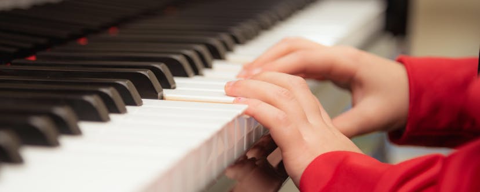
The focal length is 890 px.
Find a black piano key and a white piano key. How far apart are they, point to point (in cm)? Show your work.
Black piano key: pixel (103, 64), depth ≈ 55.3 cm
White piano key: pixel (197, 96), depth ≈ 51.7 cm
Difference in the image plane ≈ 6.3 cm
Depth difference = 55.3 - 51.7 = 3.6 cm
Distance = √(difference in the image plane² + depth difference²) = √(6.3² + 3.6²) = 7.3 cm
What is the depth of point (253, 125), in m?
0.50
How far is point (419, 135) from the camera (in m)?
0.65
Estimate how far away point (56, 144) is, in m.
0.43
